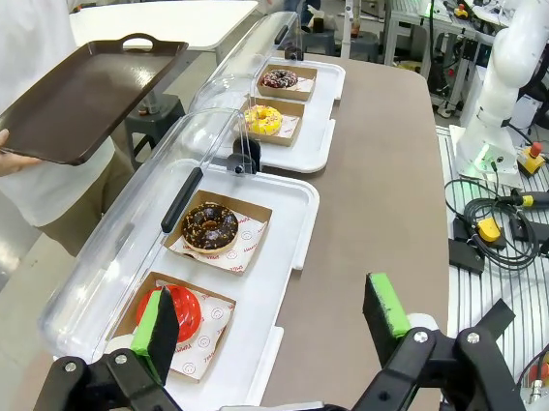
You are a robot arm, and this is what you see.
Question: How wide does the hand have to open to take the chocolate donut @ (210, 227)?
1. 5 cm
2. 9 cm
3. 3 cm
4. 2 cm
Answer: 2

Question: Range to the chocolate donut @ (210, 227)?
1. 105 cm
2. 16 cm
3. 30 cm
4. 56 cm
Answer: 4

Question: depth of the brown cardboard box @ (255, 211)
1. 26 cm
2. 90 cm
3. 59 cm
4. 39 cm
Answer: 3

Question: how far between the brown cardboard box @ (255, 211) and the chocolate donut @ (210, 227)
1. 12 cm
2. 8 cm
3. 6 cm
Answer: 2

